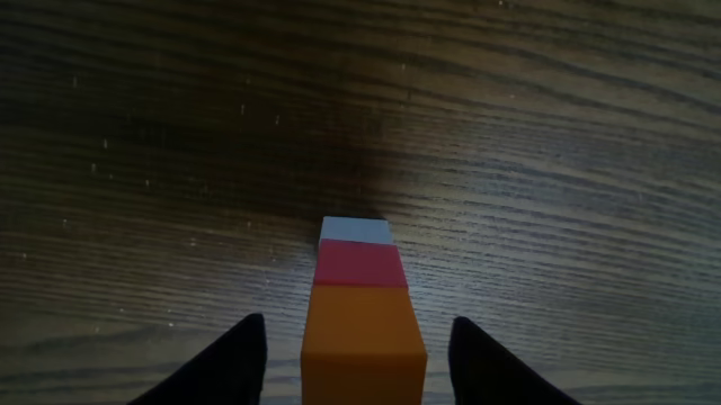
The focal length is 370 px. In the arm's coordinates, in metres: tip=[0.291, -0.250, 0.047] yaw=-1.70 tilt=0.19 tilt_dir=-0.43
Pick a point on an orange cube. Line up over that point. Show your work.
Orange cube: pixel (361, 336)
Where the gripper would land: (354, 337)
Error right in the image ~ 0.000 m
Error up in the image ~ 0.012 m
Image right, in the arm's axes = (cos(yaw), sin(yaw)) = (cos(-1.70), sin(-1.70)) = (-0.129, -0.992)
Image up, in the arm's axes = (-sin(yaw), cos(yaw)) = (0.992, -0.129)
Move = error right * image right + error up * image up = 0.000 * (-0.129, -0.992) + 0.012 * (0.992, -0.129) = (0.012, -0.002) m
Goal = tip + move = (0.291, -0.250) + (0.012, -0.002) = (0.303, -0.252) m
Distance to move = sqrt(0.012**2 + (-0.002)**2) = 0.012 m
Lined up before moving (within 0.02 m)? 0.012 < 0.02, so yes
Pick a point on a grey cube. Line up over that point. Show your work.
Grey cube: pixel (355, 230)
Where the gripper would land: (354, 337)
Error right in the image ~ 0.001 m
Error up in the image ~ 0.014 m
Image right, in the arm's axes = (cos(yaw), sin(yaw)) = (cos(-1.70), sin(-1.70)) = (-0.129, -0.992)
Image up, in the arm's axes = (-sin(yaw), cos(yaw)) = (0.992, -0.129)
Move = error right * image right + error up * image up = 0.001 * (-0.129, -0.992) + 0.014 * (0.992, -0.129) = (0.014, -0.003) m
Goal = tip + move = (0.291, -0.250) + (0.014, -0.003) = (0.305, -0.253) m
Distance to move = sqrt(0.014**2 + (-0.003)**2) = 0.014 m
Lined up before moving (within 0.02 m)? 0.014 < 0.02, so yes
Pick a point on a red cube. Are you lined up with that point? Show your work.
Red cube: pixel (357, 262)
Where the gripper would land: (354, 337)
Error right in the image ~ 0.001 m
Error up in the image ~ 0.013 m
Image right, in the arm's axes = (cos(yaw), sin(yaw)) = (cos(-1.70), sin(-1.70)) = (-0.129, -0.992)
Image up, in the arm's axes = (-sin(yaw), cos(yaw)) = (0.992, -0.129)
Move = error right * image right + error up * image up = 0.001 * (-0.129, -0.992) + 0.013 * (0.992, -0.129) = (0.013, -0.003) m
Goal = tip + move = (0.291, -0.250) + (0.013, -0.003) = (0.304, -0.253) m
Distance to move = sqrt(0.013**2 + (-0.003)**2) = 0.013 m
Lined up (within 0.02 m)? 0.013 < 0.02, so yes
